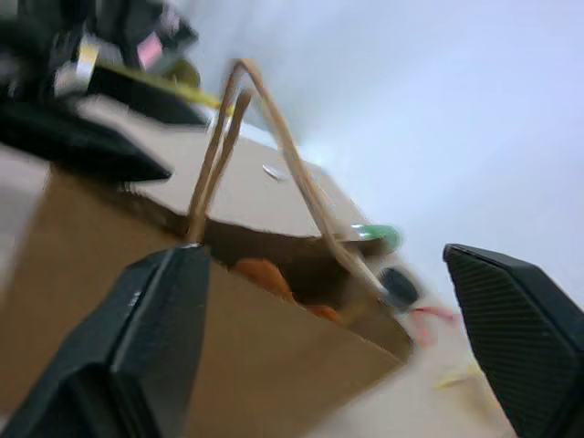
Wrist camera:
If I'm looking through this camera, how far away is the point at column 340, row 349? I need it in cm. Number only.
17.4
Checking: how far is the point at column 61, row 183 from the point at column 83, row 231? I need it in cm. Number only.
2.2
The point at column 180, row 265 and the point at column 256, row 288: which is further from the camera?
point at column 256, row 288
Find the distance between the point at column 340, row 349 and the point at column 372, row 375. I need it in cm. Number only.
3.7
Camera-to-point at column 61, row 183 range? I need it in cm. Number only.
13.4
How far away from the viewer does the point at column 83, row 231 sit? I need it in cm. Number only.
12.8
Depth of the point at column 519, row 279 from the viewer? I need it in cm. Number only.
7.2
Quick one: depth of the point at column 372, row 375? I need it in cm. Number only.
19.5
